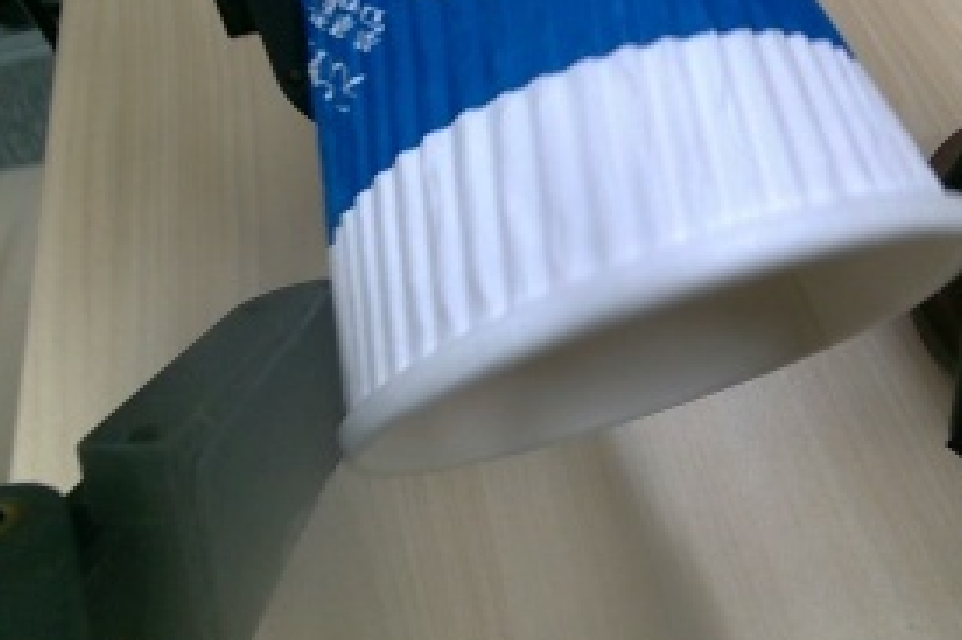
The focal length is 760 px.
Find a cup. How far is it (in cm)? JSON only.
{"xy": [575, 152], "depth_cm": 6.5}
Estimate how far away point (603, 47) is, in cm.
6.8
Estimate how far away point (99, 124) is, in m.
0.237
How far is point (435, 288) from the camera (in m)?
0.067
